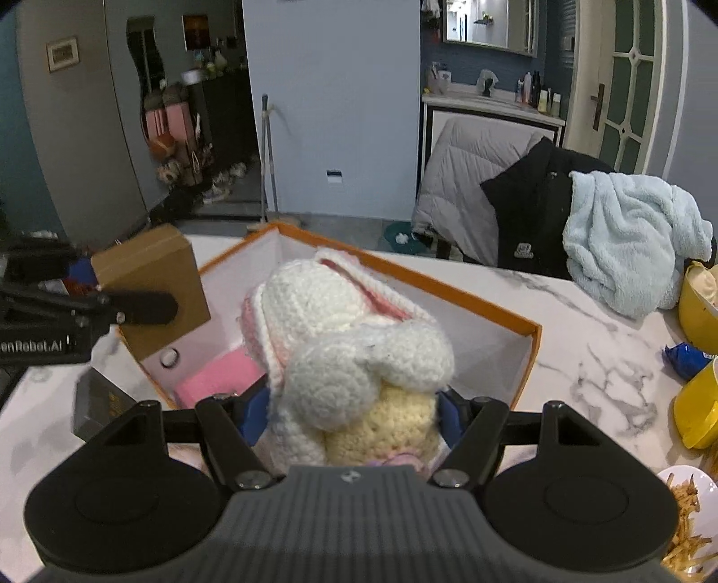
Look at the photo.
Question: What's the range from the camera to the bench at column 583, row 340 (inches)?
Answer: 14.5 in

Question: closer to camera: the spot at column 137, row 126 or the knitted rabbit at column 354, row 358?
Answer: The knitted rabbit at column 354, row 358

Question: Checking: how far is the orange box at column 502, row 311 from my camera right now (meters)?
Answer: 0.252 m

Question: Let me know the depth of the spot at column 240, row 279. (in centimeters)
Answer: 36.0 cm

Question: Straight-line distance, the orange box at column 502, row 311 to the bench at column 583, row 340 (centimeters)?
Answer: 22.3 cm

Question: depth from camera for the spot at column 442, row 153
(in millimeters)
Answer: 791 mm

